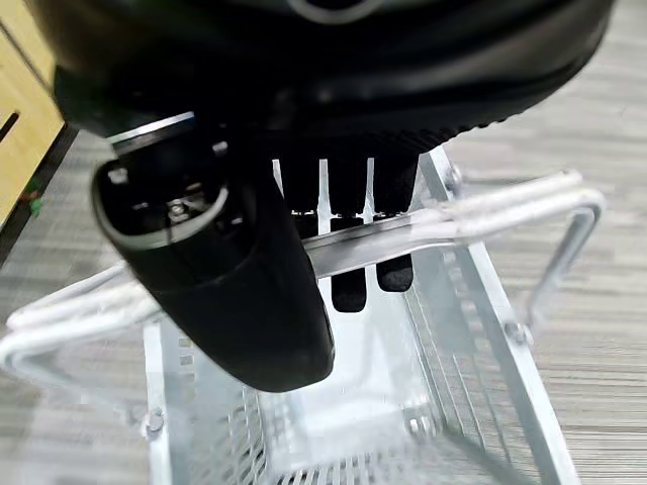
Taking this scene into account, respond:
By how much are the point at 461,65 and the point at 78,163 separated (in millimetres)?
1124

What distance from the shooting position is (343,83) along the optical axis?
1.98 inches

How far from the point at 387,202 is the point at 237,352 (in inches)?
2.89

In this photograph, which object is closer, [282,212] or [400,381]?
[282,212]

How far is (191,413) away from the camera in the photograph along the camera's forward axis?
216 mm

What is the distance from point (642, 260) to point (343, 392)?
0.843m

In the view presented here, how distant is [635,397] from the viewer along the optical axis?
23.21 inches

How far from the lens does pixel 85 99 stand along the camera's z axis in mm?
50

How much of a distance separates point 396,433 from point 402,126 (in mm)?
407

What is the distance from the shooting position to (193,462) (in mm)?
207

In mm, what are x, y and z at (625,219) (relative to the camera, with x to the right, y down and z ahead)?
(788, -85, 787)

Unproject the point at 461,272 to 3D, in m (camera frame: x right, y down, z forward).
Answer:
(0.100, 0.014, 0.220)

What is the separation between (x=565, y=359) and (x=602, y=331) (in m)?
0.116

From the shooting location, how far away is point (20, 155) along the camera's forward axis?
719 mm

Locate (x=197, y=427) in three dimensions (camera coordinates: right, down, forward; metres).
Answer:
(-0.089, 0.126, 0.218)

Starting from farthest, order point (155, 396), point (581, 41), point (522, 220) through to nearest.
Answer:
1. point (155, 396)
2. point (522, 220)
3. point (581, 41)

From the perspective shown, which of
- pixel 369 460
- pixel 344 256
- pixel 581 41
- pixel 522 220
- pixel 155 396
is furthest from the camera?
pixel 369 460

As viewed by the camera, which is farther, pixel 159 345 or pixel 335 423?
pixel 335 423

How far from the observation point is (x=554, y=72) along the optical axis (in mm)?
54

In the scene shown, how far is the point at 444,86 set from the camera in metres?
0.052

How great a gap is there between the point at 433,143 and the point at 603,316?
84.3cm

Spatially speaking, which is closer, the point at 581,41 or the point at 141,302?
the point at 581,41

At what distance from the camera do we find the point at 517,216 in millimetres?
123
